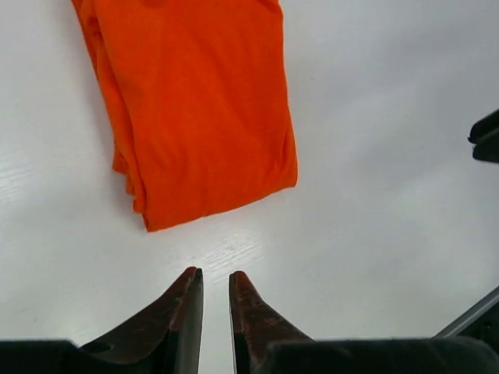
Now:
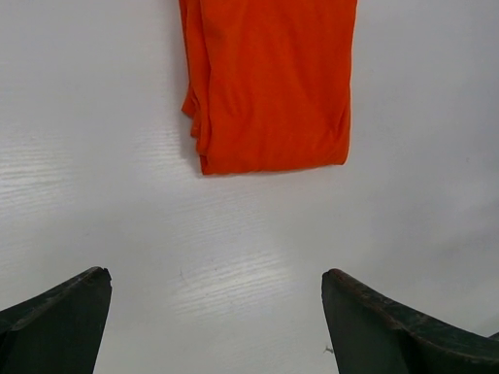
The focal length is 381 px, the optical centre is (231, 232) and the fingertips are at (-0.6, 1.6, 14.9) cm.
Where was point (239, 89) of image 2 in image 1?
[168, 140]
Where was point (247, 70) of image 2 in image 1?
[173, 117]
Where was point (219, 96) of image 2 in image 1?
[146, 151]
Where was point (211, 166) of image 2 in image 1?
[152, 224]
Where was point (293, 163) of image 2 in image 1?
[241, 200]
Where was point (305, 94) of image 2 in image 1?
[242, 127]
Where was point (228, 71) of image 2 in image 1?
[153, 124]
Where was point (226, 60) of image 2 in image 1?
[148, 113]
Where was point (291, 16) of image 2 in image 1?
[214, 46]
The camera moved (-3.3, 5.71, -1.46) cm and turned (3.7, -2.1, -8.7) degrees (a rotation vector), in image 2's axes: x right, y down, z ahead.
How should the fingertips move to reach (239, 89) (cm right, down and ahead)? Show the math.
Match in image 1: (168, 140)
Lens distortion: small
With the camera's turn undone = (168, 140) rotated by (-3.7, 2.1, 8.7) degrees = (195, 159)
Shift in y = 159 − 89 = 70 px
Pixels from centre = 159 − 232 = -73 px
Depth = (focal length × move down − pixels from centre × move ahead) ÷ shift = (381 × 5.71 − (-73) × (-1.46)) ÷ 70 = (2175.51 − 106.58) ÷ 70 = 2068.93 ÷ 70 = 29.6 cm
Right of the camera = (x − centre x) × depth ÷ focal length = (239 − 231) × 29.6 ÷ 381 = 0.6 cm
Down from the camera = (y − centre y) × depth ÷ focal length = (89 − 232) × 29.6 ÷ 381 = -11.1 cm
Offset = (right, down, depth) − fingertips = (0.6, -11.1, 29.6) − (-0.6, 1.6, 14.9) = (1.2, -12.7, 14.7) cm
Would closing now pinch that exact spot? no
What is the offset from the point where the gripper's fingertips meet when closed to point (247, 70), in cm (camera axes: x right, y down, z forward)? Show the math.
Match in image 1: (173, 117)
Lens distortion: small
With the camera's turn undone = (173, 117) rotated by (-3.7, 2.1, 8.7) degrees = (204, 137)
Shift in y = 137 − 70 = 67 px
Pixels from centre = 137 − 232 = -95 px
Depth = (focal length × move down − pixels from centre × move ahead) ÷ shift = (381 × 5.71 − (-95) × (-1.46)) ÷ 67 = (2175.51 − 138.7) ÷ 67 = 2036.81 ÷ 67 = 30.4 cm
Right of the camera = (x − centre x) × depth ÷ focal length = (247 − 231) × 30.4 ÷ 381 = 1.3 cm
Down from the camera = (y − centre y) × depth ÷ focal length = (70 − 232) × 30.4 ÷ 381 = -12.9 cm
Offset = (right, down, depth) − fingertips = (1.3, -12.9, 30.4) − (-0.6, 1.6, 14.9) = (1.9, -14.5, 15.5) cm
Would closing now pinch that exact spot? no
